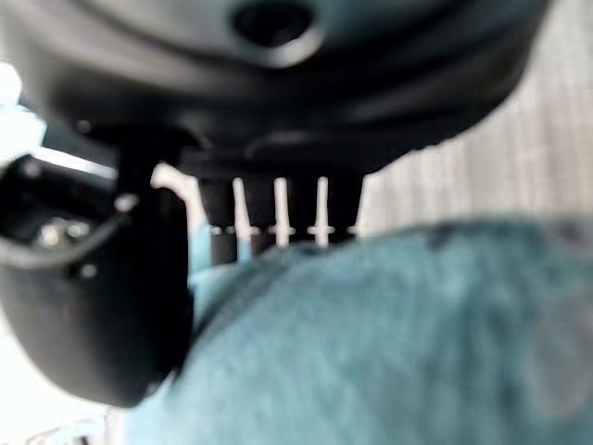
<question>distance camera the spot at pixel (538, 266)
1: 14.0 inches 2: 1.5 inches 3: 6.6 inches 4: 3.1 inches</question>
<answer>4</answer>
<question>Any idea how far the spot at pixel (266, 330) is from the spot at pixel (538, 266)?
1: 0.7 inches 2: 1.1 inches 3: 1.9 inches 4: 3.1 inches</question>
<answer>4</answer>
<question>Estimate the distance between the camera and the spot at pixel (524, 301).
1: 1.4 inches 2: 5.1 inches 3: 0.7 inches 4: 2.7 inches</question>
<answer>4</answer>
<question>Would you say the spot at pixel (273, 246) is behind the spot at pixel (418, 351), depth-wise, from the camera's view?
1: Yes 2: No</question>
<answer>1</answer>
